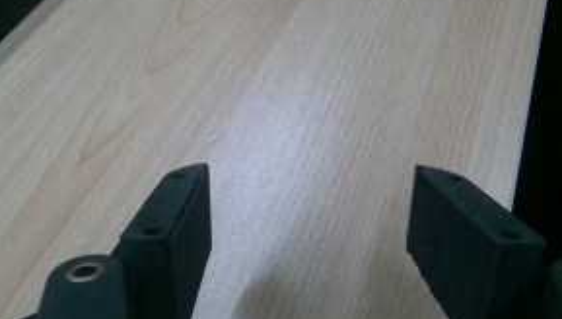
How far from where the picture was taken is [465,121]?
136 mm

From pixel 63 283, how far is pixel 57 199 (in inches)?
3.71

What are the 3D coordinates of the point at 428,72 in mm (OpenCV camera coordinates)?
(52, -30, 150)

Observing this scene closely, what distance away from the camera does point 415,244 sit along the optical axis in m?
0.11

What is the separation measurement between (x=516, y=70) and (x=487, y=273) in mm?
100

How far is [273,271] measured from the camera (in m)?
0.12

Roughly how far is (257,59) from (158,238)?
0.369 feet

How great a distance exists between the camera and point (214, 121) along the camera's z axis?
0.15 meters

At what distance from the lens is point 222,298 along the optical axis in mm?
116

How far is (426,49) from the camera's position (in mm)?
157

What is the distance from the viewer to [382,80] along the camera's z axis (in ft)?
0.50

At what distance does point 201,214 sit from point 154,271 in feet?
0.08

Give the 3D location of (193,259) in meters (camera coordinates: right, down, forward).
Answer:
(-0.018, 0.020, 0.084)

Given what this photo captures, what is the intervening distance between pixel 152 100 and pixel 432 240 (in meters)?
0.12

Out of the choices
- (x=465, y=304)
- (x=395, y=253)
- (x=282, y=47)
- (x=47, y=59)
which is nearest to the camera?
(x=465, y=304)

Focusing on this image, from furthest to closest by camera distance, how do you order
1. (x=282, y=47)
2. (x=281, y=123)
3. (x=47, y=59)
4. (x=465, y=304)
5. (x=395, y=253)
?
(x=47, y=59) > (x=282, y=47) > (x=281, y=123) > (x=395, y=253) > (x=465, y=304)

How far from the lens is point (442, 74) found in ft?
0.49

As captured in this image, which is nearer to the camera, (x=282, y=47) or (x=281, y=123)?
(x=281, y=123)

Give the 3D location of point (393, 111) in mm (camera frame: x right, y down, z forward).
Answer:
(38, -16, 143)

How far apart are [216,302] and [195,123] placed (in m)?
0.07

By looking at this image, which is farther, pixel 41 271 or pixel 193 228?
pixel 41 271

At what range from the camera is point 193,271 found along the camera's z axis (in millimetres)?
84

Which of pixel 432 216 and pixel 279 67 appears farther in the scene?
pixel 279 67
